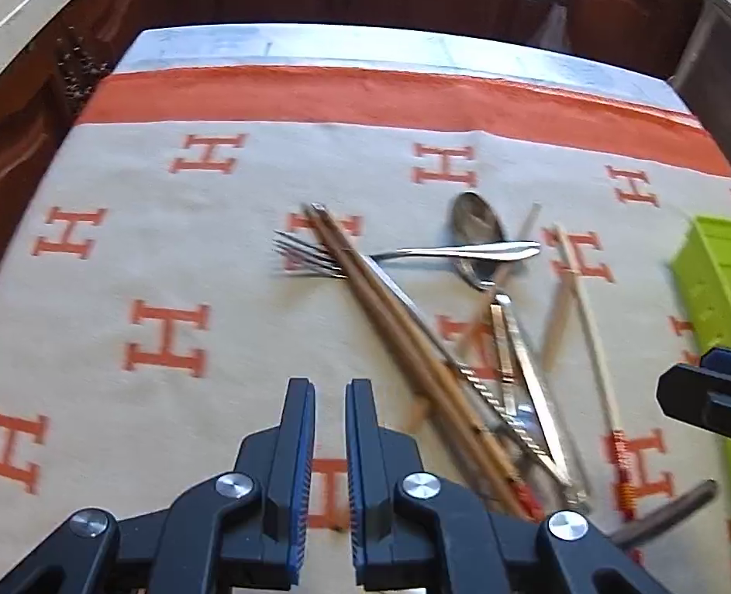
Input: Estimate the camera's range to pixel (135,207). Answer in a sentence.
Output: Relative to the camera, pixel (135,207) sits at a depth of 29.3 cm.
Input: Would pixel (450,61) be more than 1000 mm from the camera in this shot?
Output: no
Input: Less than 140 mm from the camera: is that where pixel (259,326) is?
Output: no
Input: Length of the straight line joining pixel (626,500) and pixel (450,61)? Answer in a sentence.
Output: The distance from pixel (626,500) to pixel (450,61) is 41.7 cm.
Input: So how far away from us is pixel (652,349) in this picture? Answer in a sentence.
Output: Pixel (652,349) lies at roughly 27.3 cm from the camera.
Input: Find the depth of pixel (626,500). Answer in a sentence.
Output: The range from the camera to pixel (626,500) is 21.6 cm.
